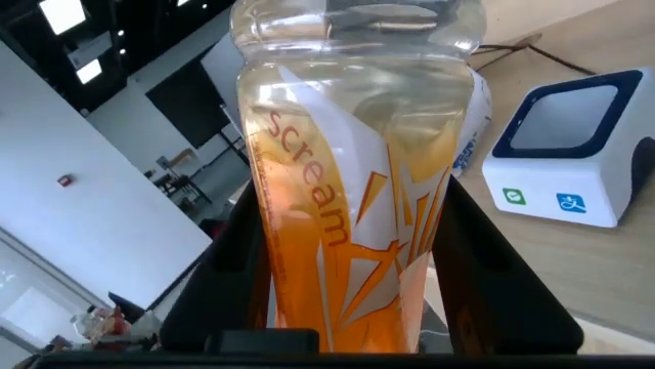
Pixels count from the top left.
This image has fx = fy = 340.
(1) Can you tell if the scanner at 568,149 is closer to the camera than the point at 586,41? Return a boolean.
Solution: true
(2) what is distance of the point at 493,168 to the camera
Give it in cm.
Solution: About 29 centimetres from the camera.
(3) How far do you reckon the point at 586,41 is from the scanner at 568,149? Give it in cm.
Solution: Straight line: 31 centimetres.
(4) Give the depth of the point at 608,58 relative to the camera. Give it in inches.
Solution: It's about 15 inches away.
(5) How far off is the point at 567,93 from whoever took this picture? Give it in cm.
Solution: I'd estimate 28 centimetres.
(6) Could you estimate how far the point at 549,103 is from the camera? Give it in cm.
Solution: Roughly 29 centimetres.
